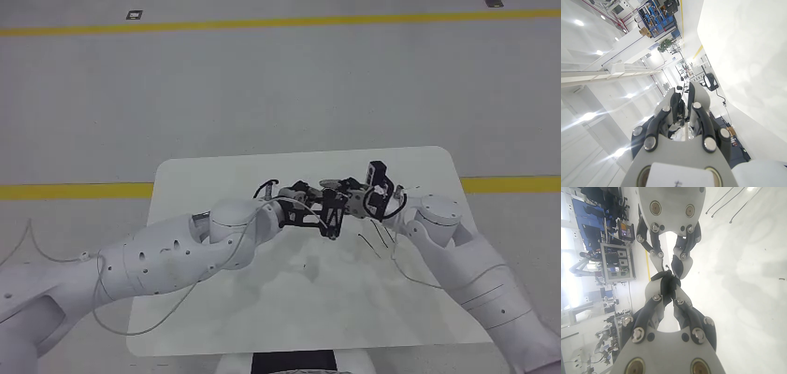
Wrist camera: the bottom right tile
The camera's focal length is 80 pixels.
Is the surface at x=618, y=303 at less than 10 m from the camera?
yep
The surface at x=756, y=330 is how far from the camera, in m?
0.243 m
What's the distance from my viewpoint to the surface at x=634, y=324, in m?
0.065 m
If I'm looking through this camera, how far away is the surface at x=646, y=228, in m?
0.094 m
distance from camera to the surface at x=641, y=264, in m?
2.407 m
farther from camera: the surface at x=762, y=362 or the surface at x=578, y=259?
the surface at x=578, y=259
